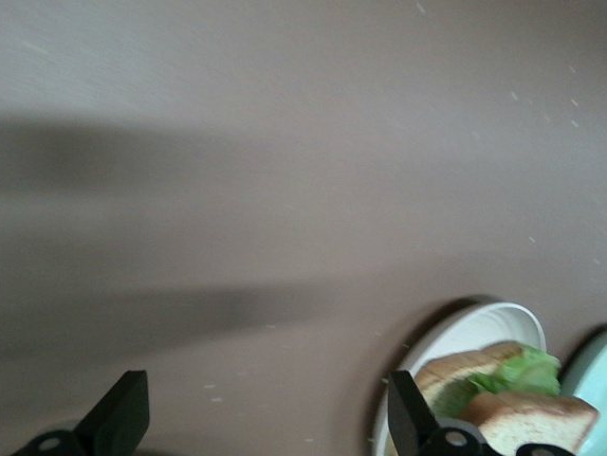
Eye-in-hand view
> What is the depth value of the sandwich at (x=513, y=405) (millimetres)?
about 309 millimeters
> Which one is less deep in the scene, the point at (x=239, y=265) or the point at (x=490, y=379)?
the point at (x=239, y=265)
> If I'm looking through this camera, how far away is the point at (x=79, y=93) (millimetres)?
about 179 millimeters
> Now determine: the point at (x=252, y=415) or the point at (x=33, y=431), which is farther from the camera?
the point at (x=252, y=415)
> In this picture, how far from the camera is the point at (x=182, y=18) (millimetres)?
about 192 millimeters
